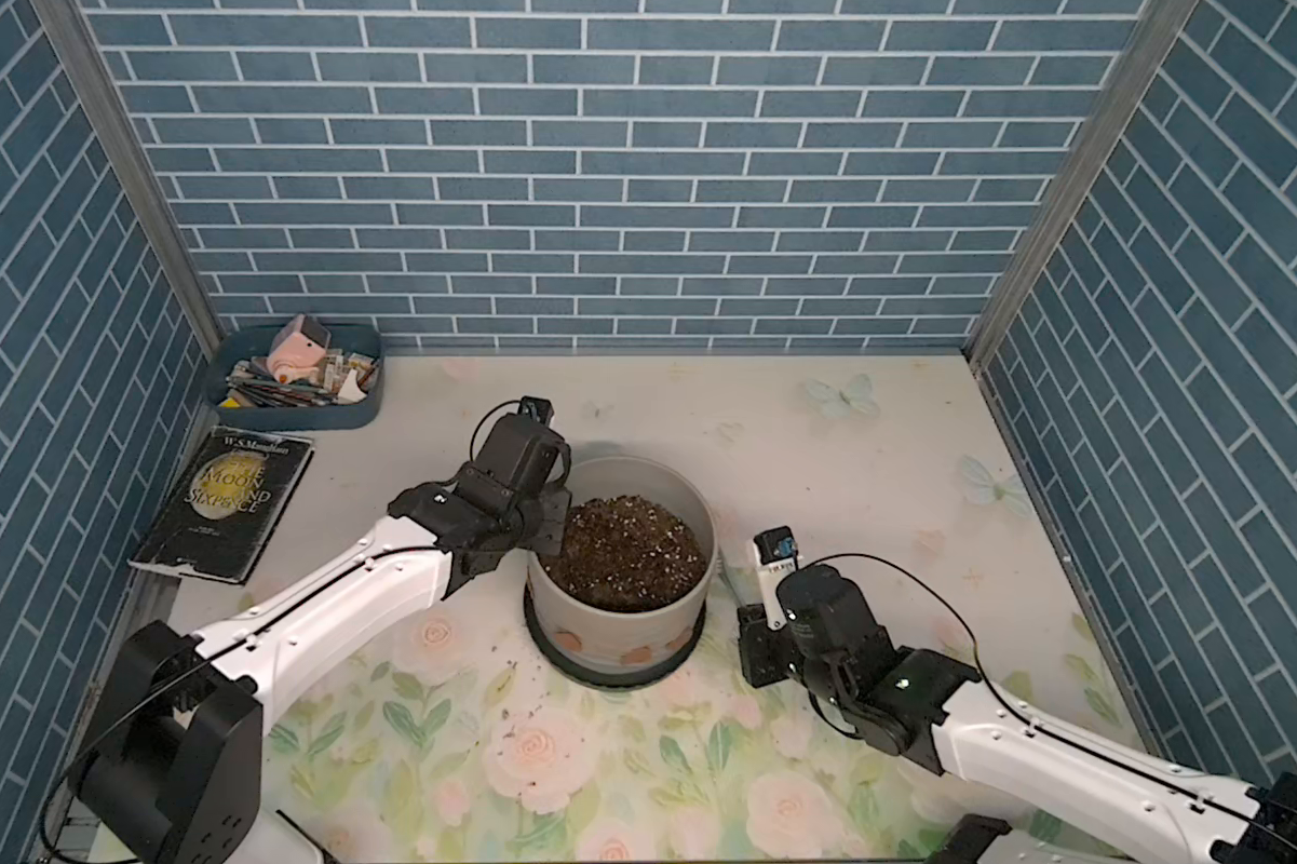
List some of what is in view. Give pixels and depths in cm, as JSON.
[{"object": "teal plastic storage bin", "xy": [348, 392], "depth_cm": 111.4}, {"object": "black Moon and Sixpence book", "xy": [218, 516], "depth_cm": 102.5}]
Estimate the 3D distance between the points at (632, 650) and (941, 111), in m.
0.74
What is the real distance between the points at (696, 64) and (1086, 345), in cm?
61.7
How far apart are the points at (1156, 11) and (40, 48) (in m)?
1.21
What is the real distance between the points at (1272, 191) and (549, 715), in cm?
88.4
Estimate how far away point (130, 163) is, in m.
0.99
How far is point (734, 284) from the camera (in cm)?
117.0
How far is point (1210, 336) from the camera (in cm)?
82.3
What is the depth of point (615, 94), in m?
0.95
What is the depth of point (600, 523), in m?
0.92
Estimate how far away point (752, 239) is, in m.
1.11
